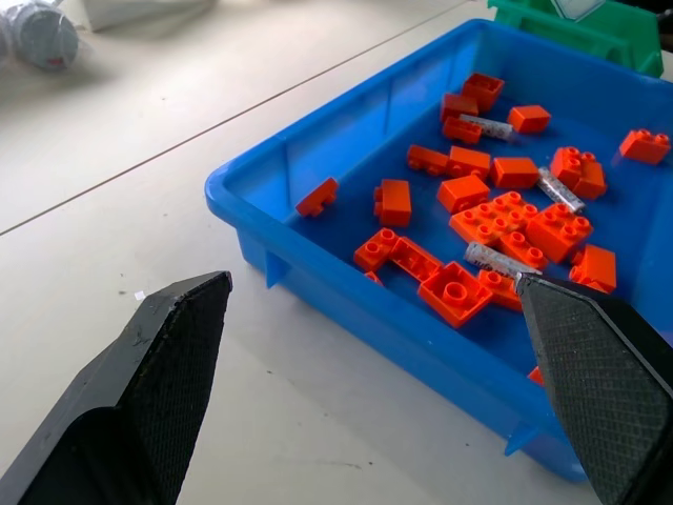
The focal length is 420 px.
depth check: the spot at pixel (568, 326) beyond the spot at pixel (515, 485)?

no

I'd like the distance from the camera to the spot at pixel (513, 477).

18.2 cm

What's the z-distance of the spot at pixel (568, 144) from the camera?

36.2 cm

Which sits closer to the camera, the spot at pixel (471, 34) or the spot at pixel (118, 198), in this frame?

the spot at pixel (118, 198)

